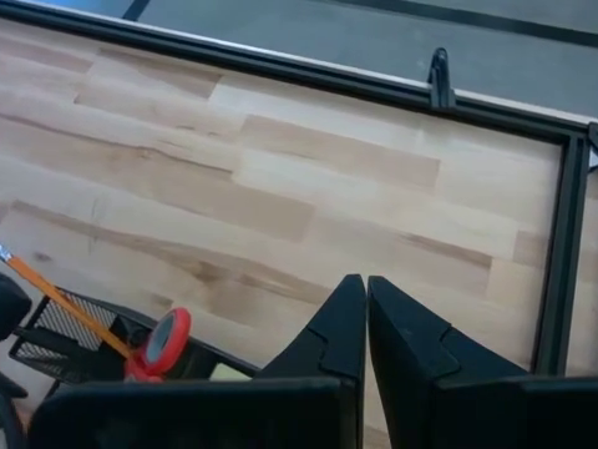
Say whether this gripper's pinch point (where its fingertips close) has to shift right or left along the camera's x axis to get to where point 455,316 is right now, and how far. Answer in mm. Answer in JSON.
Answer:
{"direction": "right", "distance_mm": 122}

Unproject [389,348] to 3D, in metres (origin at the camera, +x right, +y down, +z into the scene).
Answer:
(0.019, 0.026, 0.083)

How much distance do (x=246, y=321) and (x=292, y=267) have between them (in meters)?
0.066

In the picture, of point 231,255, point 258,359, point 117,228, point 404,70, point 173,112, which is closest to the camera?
point 258,359

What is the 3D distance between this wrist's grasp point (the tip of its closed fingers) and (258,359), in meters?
0.288

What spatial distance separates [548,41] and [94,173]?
6.076 feet

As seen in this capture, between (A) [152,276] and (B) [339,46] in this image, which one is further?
(B) [339,46]

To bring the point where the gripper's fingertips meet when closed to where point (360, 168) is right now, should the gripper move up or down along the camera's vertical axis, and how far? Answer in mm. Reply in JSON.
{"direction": "up", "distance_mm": 77}

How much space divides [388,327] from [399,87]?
1.341 ft

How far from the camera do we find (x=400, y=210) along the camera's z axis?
0.405 m

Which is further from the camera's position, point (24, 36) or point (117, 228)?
point (24, 36)

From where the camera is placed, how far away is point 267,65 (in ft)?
1.583

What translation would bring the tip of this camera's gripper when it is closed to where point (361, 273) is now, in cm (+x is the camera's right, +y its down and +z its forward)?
(4.0, 2.9, 27.8)

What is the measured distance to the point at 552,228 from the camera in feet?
1.230

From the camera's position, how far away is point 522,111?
40.8 cm

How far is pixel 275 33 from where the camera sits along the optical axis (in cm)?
180.3

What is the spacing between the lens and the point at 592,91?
1486 mm

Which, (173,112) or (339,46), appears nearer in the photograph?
(173,112)

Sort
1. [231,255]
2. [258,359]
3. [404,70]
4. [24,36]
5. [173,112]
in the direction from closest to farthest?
[258,359] → [231,255] → [173,112] → [24,36] → [404,70]

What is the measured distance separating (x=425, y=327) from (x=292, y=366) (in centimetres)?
2.8

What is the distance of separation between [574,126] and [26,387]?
58.6cm

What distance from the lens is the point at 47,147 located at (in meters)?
0.497

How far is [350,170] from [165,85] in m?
0.257

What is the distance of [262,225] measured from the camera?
16.55 inches

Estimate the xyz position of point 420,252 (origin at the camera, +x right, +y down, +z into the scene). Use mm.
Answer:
(118, 27, 385)

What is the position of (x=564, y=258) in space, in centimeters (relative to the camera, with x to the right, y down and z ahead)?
(24.1, 3.1, 34.7)

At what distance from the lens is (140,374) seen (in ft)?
0.843
